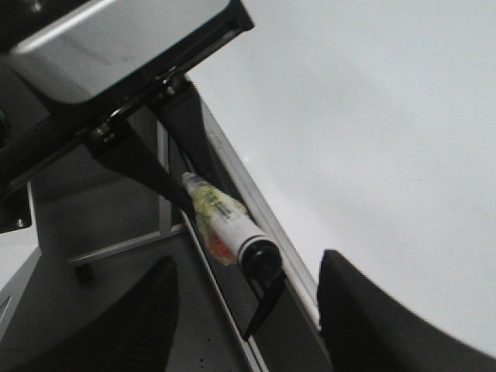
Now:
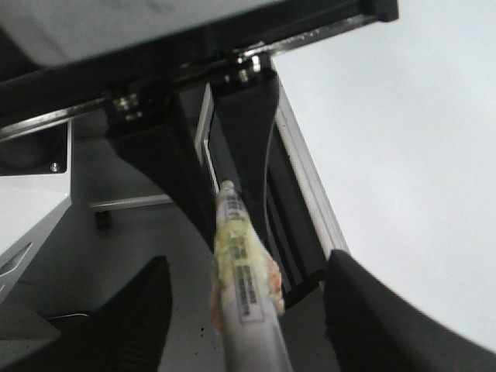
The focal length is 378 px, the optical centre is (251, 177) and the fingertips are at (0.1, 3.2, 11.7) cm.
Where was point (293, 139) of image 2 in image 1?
[229, 157]
